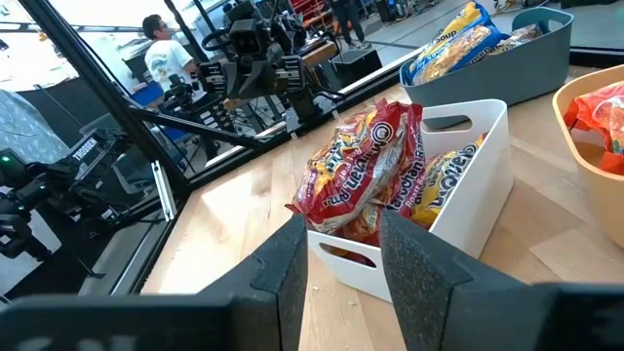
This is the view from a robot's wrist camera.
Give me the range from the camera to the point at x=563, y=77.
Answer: 0.397 m
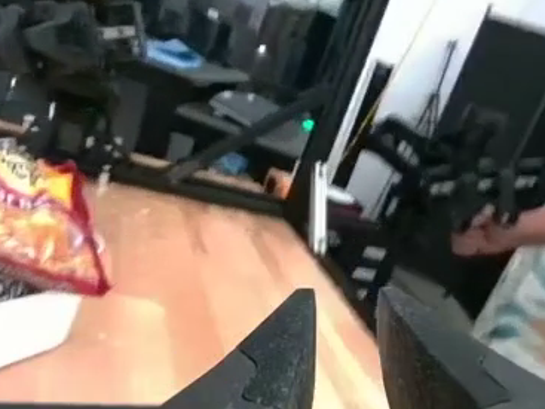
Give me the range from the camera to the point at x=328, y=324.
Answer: 0.531 m
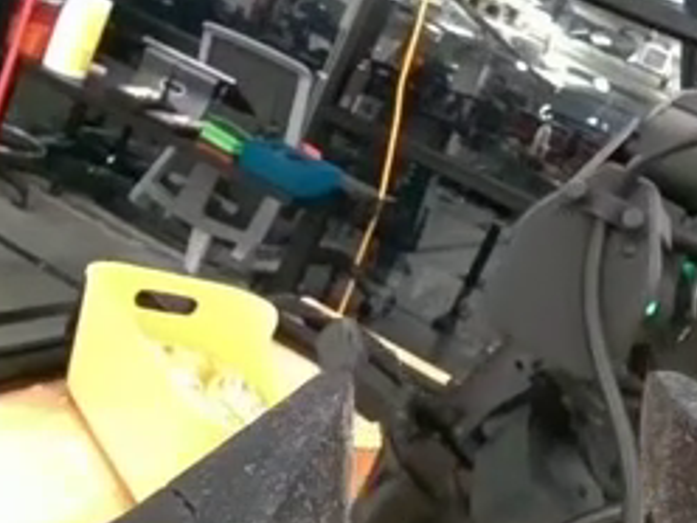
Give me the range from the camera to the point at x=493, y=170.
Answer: 3.463 m
